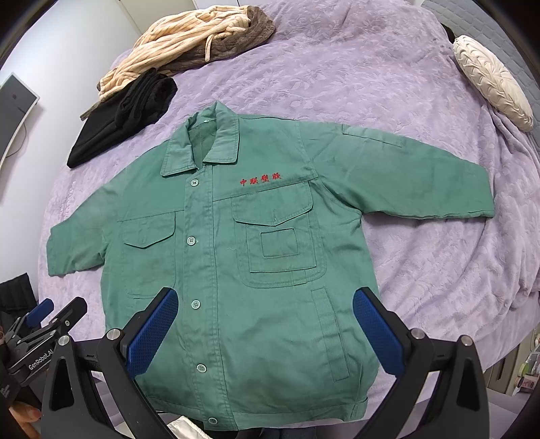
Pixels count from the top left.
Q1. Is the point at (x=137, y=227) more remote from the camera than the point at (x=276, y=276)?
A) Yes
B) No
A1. A)

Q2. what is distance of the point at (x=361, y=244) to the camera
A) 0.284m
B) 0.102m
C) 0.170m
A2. A)

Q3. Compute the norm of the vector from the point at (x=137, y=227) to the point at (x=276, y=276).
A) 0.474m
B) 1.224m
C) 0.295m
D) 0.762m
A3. C)

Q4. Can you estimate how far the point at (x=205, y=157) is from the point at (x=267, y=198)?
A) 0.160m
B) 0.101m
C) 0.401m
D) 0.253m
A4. A)

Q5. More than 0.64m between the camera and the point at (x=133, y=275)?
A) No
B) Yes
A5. A)

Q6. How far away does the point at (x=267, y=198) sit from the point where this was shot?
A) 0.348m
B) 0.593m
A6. A)

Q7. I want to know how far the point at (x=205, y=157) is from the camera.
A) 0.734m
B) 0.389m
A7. B)

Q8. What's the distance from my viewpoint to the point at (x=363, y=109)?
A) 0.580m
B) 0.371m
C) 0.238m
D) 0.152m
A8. B)

